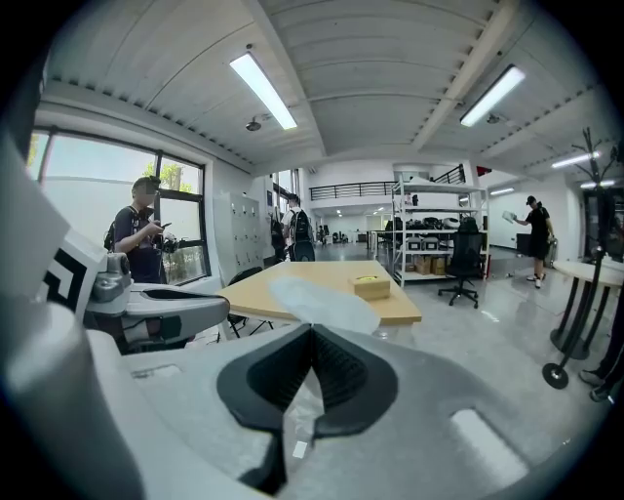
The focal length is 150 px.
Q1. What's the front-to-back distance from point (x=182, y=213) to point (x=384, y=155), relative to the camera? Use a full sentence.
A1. The depth gap between point (x=182, y=213) and the farther point (x=384, y=155) is 1.9 feet.

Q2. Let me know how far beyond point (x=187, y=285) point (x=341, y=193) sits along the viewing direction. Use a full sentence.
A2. The additional distance from the camera to point (x=341, y=193), beyond point (x=187, y=285), is 9.9 feet.

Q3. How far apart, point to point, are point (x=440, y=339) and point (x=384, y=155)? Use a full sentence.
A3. As the crow flies, point (x=440, y=339) to point (x=384, y=155) is 10.5 feet.

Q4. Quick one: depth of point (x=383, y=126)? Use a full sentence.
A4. Along the camera's viewing axis, point (x=383, y=126) is 6.4 feet out.

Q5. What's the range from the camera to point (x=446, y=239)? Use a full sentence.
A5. The distance from the camera to point (x=446, y=239) is 11.6 feet.

